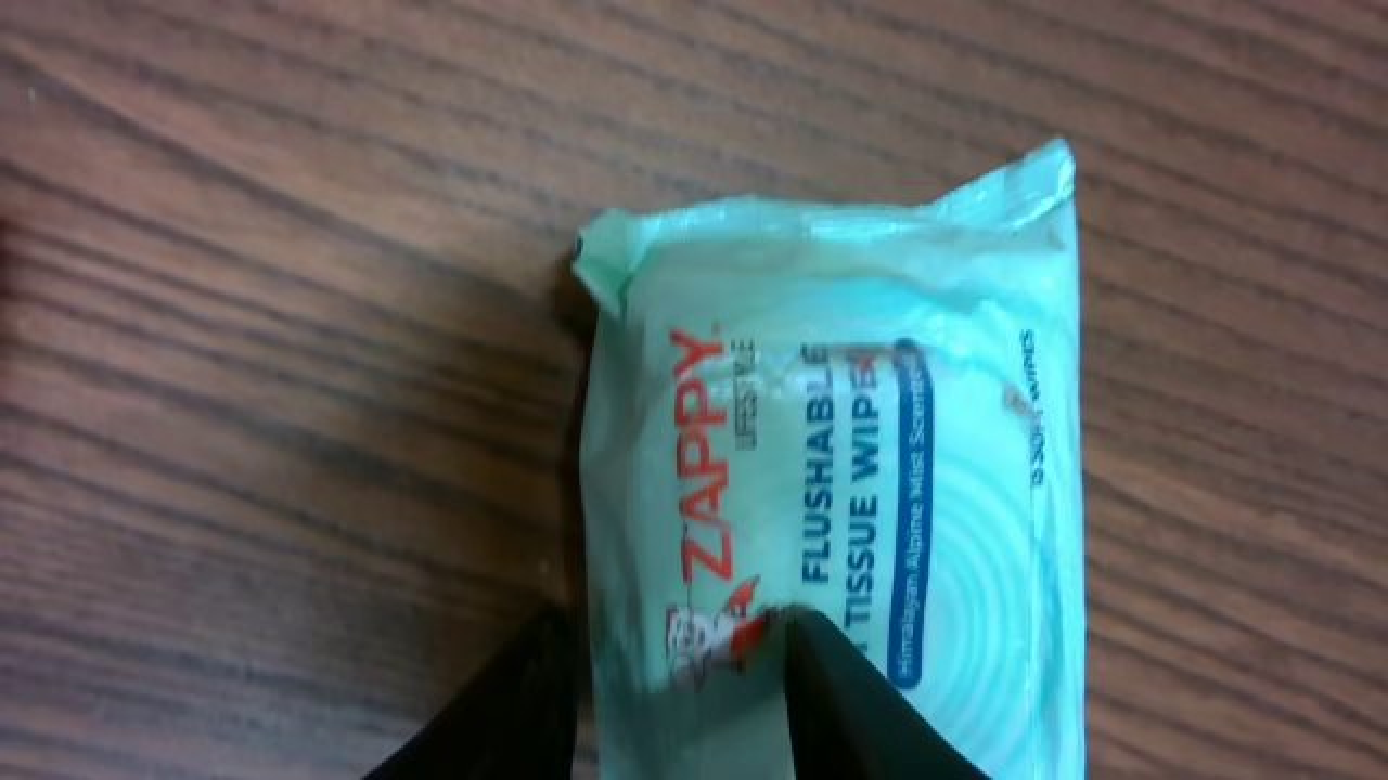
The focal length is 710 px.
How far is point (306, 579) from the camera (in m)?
0.101
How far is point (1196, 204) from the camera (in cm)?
13.1
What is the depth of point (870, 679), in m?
0.071
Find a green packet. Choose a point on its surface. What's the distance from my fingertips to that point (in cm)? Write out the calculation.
Where the fingertips would meet: at (686, 645), depth: about 9.5 cm
Green packet: at (831, 419), depth: about 8.5 cm
Forward = object depth - fingertip depth = 8.5 - 9.5 = -1.0 cm
Right of the fingertips: about 1.8 cm
Down from the fingertips: about -3.1 cm
Distance = sqrt(forward^2 + right^2 + down^2) = sqrt((-1.0)^2 + 1.8^2 + (-3.1)^2) = 3.7 cm
